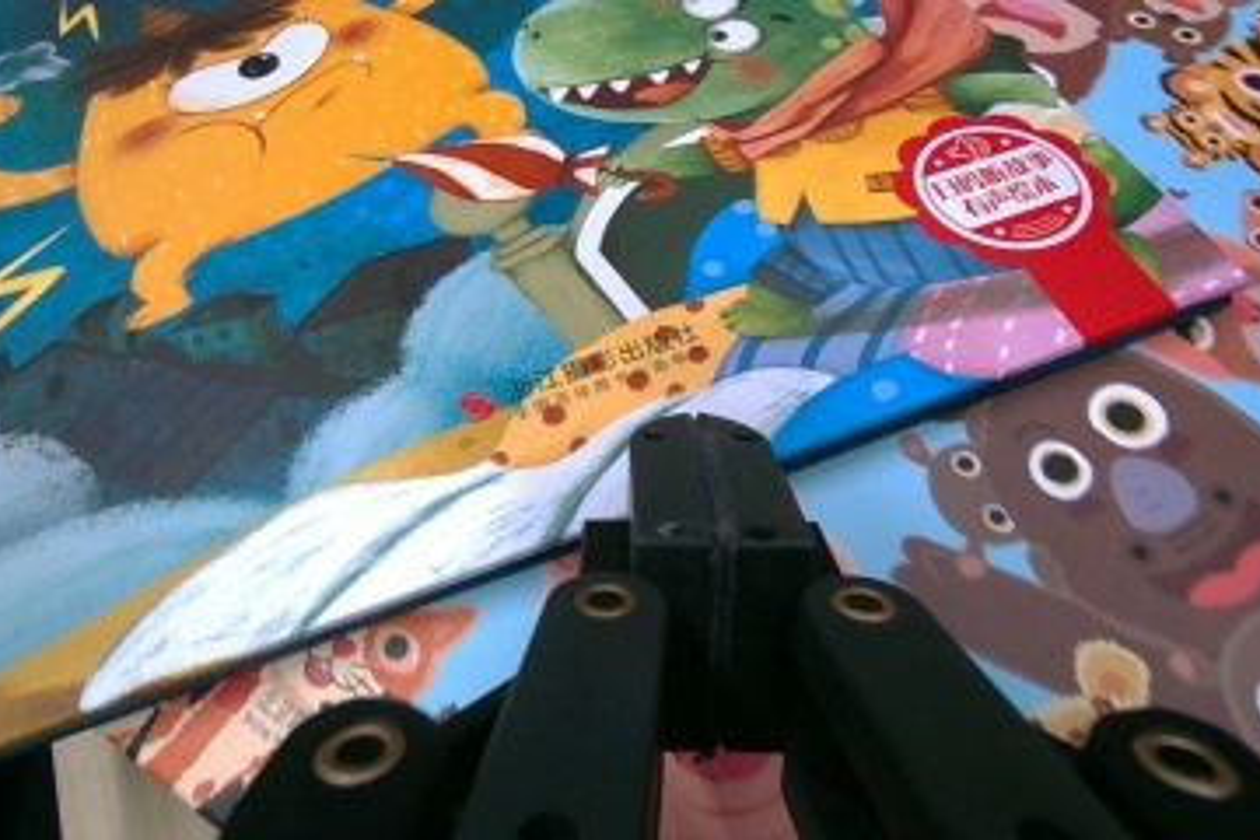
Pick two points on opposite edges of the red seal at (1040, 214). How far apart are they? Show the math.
Physical span ~ 4.9 cm
Edges: (930, 137), (1174, 308)
Span in the image = sqrt((1174 - 930)**2 + (308 - 137)**2) = 298 px
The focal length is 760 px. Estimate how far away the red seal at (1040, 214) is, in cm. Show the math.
Depth = focal length * physical span / span in the image = 760 * 4.9 / 298 = 12.5 cm
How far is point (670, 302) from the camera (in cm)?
11.5
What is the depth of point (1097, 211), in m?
0.126
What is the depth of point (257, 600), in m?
0.093
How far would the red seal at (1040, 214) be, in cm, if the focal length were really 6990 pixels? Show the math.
Depth = focal length * physical span / span in the image = 6990 * 4.9 / 298 = 114.9 cm
